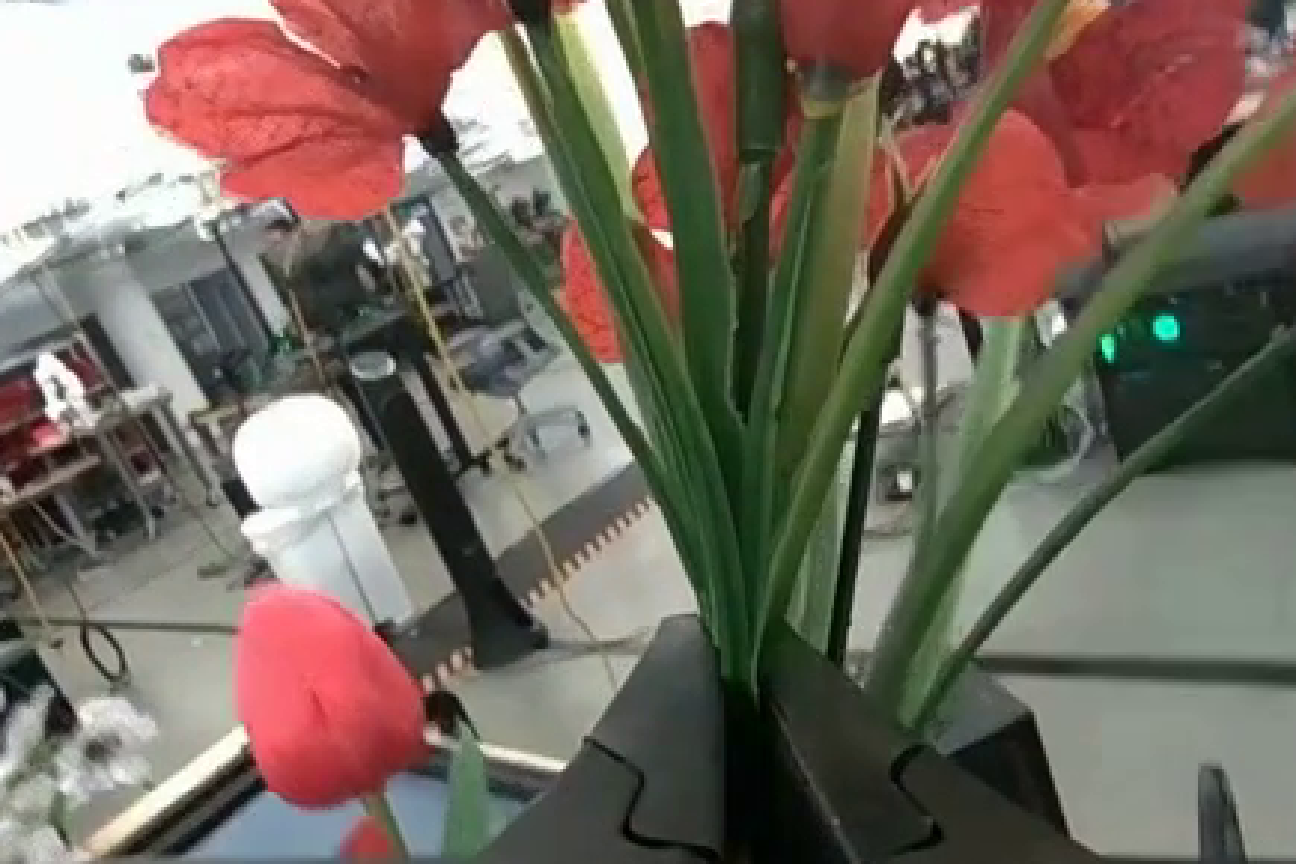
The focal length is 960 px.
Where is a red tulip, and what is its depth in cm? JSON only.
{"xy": [841, 4], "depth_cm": 9.1}
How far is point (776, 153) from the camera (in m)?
0.097
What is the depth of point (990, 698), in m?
1.034
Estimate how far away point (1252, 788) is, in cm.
151.3
